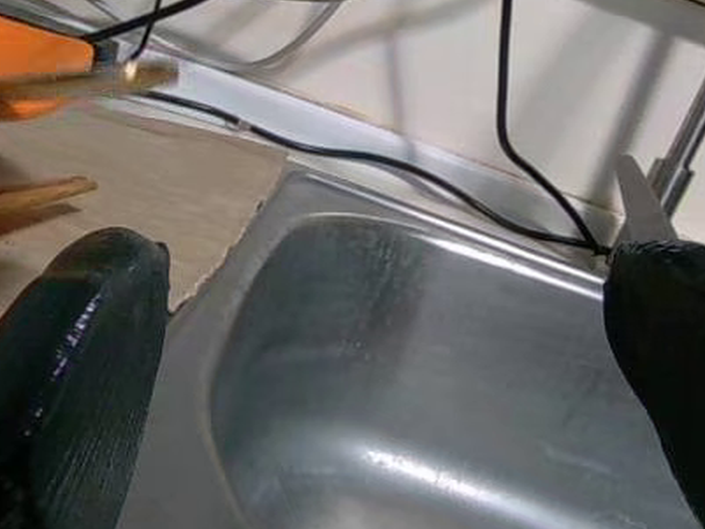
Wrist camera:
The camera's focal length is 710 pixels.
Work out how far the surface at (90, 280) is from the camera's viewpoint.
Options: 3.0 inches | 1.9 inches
3.0 inches
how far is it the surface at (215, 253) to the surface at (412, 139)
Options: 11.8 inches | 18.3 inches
11.8 inches
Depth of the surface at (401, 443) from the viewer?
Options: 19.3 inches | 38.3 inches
19.3 inches
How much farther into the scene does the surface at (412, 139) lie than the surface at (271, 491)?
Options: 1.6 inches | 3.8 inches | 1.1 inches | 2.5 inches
3.8 inches
